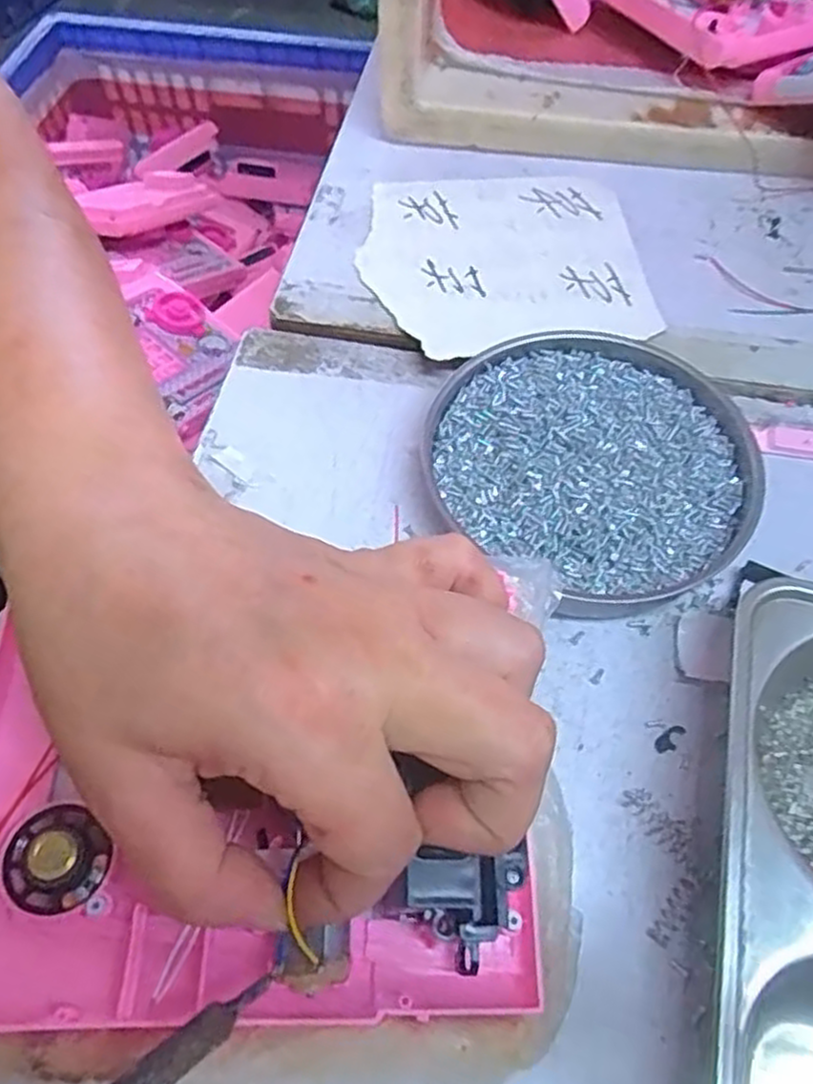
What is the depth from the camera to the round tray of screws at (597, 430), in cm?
32.3
